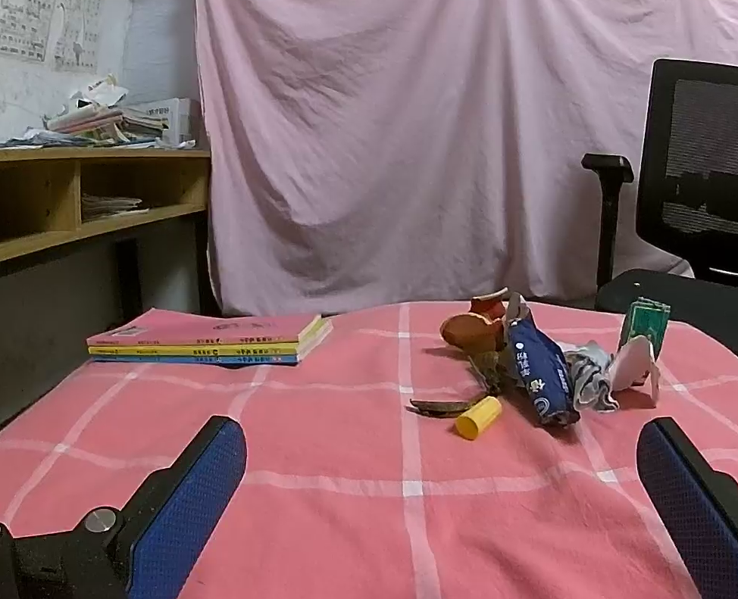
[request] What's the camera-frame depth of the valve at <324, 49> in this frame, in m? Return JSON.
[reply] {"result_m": null}
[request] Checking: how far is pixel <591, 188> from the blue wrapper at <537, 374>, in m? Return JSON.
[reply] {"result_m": 0.974}
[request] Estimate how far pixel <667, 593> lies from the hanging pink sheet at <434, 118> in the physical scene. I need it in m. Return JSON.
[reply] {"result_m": 1.115}
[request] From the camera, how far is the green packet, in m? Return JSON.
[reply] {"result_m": 0.262}
